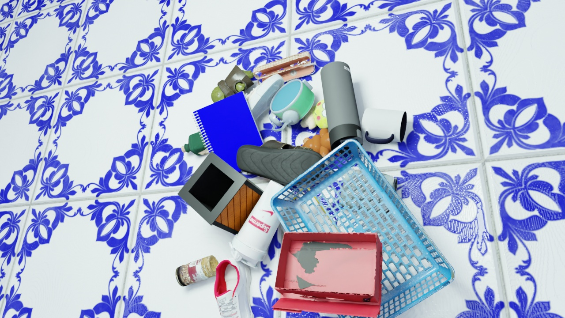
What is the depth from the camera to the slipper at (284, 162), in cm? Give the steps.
Opposite edges: (237, 150), (311, 166)
True span parallel to the image plane ≈ 20.6 cm
Apparent span = sqrt((311 - 237)^2 + (166 - 150)^2) = 76 px
Focal length ≈ 410 px
Depth = focal length * true span / apparent span = 410 * 20.6 / 76 = 111.1 cm
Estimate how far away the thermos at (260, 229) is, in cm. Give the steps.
Opposite edges: (280, 184), (241, 262)
True span parallel to the image plane ≈ 22.4 cm
Apparent span = sqrt((280 - 241)^2 + (262 - 184)^2) = 87 px
Depth = focal length * true span / apparent span = 410 * 22.4 / 87 = 105.6 cm
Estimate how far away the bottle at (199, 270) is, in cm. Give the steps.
Opposite edges: (175, 277), (218, 262)
True span parallel to the image plane ≈ 12.2 cm
Apparent span = sqrt((218 - 175)^2 + (277 - 262)^2) = 46 px
Depth = focal length * true span / apparent span = 410 * 12.2 / 46 = 108.7 cm
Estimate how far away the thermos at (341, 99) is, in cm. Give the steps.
Opposite edges: (334, 61), (346, 139)
True span parallel to the image plane ≈ 20.7 cm
Apparent span = sqrt((346 - 334)^2 + (139 - 61)^2) = 79 px
Depth = focal length * true span / apparent span = 410 * 20.7 / 79 = 107.4 cm
